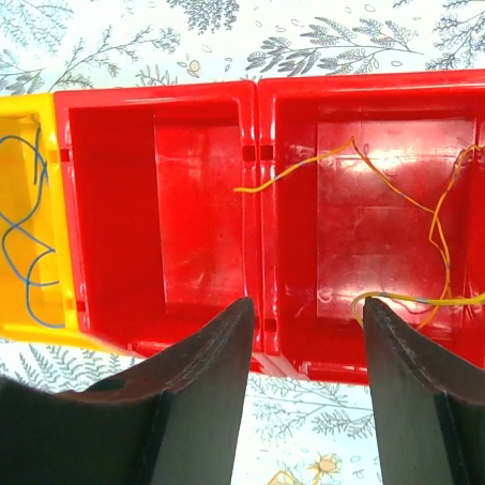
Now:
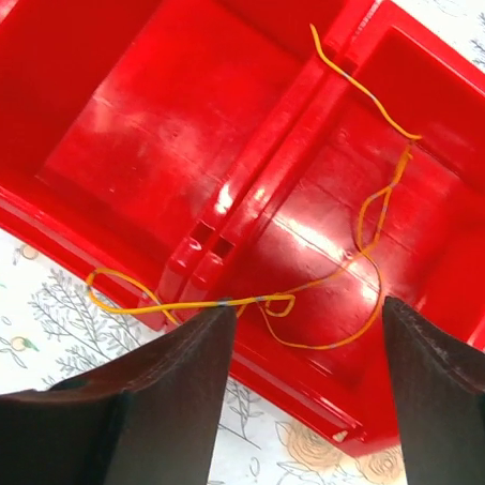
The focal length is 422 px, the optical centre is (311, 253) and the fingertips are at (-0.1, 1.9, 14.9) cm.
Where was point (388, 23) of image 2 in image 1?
[271, 96]
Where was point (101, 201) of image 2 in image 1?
[208, 305]
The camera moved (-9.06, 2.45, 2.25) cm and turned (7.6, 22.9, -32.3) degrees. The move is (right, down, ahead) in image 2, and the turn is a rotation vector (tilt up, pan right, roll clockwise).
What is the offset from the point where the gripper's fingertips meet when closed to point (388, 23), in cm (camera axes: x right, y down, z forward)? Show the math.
Same point in image 1: (271, 96)
Lens distortion: small
Without the rotation = (271, 96) rotated by (-7.6, -22.9, 32.3) degrees = (183, 101)
Parallax in x = 183 - 388 = -205 px
Pixels from centre = 183 - 311 = -128 px
Depth = (focal length * move right - pixels from centre * move ahead) / parallax = (422 * (-9.06) - (-128) * 2.25) / (-205) = (-3823.32 - (-288)) / (-205) = -3535.32 / (-205) = 17.2 cm
Right of the camera = (x - centre x) * depth / focal length = (388 - 311) * 17.2 / 422 = 3.1 cm
Down from the camera = (y - centre y) * depth / focal length = (23 - 253) * 17.2 / 422 = -9.4 cm
From the fingertips = (right, down, depth) - fingertips = (3.1, -9.4, 17.2) - (-0.1, 1.9, 14.9) = (3.2, -11.3, 2.3) cm
Between the fingers? no
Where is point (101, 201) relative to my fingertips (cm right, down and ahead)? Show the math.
Same point in image 1: (208, 305)
Lens distortion: small
Without the rotation = (208, 305) rotated by (-7.6, -22.9, 32.3) degrees = (-31, 245)
Parallax in x = -31 - 101 = -132 px
Pixels from centre = -31 - 311 = -342 px
Depth = (focal length * move right - pixels from centre * move ahead) / parallax = (422 * (-9.06) - (-342) * 2.25) / (-132) = (-3823.32 - (-769.5)) / (-132) = -3053.82 / (-132) = 23.1 cm
Right of the camera = (x - centre x) * depth / focal length = (101 - 311) * 23.1 / 422 = -11.5 cm
Down from the camera = (y - centre y) * depth / focal length = (201 - 253) * 23.1 / 422 = -2.8 cm
From the fingertips = (right, down, depth) - fingertips = (-11.5, -2.8, 23.1) - (-0.1, 1.9, 14.9) = (-11.4, -4.7, 8.2) cm
Between the fingers? no
